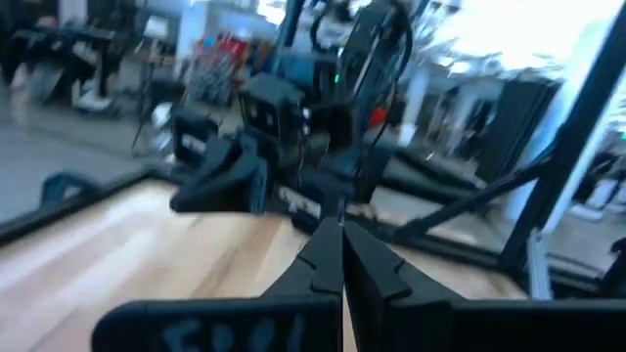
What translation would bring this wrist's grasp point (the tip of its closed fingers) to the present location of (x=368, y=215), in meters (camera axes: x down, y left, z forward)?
(0.058, -0.099, 0.551)

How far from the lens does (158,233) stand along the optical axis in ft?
1.467

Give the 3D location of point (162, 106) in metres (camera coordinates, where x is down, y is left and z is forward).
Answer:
(-0.694, 1.459, 3.004)

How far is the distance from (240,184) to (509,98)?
165.32 inches

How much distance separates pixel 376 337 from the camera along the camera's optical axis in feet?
0.222

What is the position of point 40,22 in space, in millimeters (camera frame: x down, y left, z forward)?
(-1606, 2835, 3232)

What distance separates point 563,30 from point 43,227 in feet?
15.784

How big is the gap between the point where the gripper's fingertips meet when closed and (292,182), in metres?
0.175

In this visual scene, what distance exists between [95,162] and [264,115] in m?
2.803

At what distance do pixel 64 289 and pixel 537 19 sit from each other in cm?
483.8

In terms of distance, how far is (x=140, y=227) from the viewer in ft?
1.479

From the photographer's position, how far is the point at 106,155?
2671 millimetres

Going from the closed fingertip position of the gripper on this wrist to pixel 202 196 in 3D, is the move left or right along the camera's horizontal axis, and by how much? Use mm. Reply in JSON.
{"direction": "left", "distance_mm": 97}

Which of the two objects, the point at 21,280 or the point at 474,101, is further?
the point at 474,101

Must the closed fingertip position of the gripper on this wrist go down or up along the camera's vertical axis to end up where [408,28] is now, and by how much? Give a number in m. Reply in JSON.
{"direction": "up", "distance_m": 0.248}

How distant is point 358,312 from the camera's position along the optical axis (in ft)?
0.265

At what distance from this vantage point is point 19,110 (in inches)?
125.22

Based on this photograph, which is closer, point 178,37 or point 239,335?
point 239,335

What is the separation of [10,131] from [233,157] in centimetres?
346.1

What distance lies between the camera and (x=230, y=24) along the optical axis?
3947mm

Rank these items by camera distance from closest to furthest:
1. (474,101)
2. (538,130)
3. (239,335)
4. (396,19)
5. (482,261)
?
(239,335)
(396,19)
(482,261)
(538,130)
(474,101)

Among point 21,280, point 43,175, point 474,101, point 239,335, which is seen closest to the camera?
point 239,335

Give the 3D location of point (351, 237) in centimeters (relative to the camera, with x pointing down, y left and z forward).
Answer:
(1.6, -1.0, 8.9)

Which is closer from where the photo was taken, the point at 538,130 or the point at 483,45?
the point at 538,130

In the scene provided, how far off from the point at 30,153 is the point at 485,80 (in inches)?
188.92

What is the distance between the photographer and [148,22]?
362.3 centimetres

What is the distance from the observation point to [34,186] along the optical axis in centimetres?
196.2
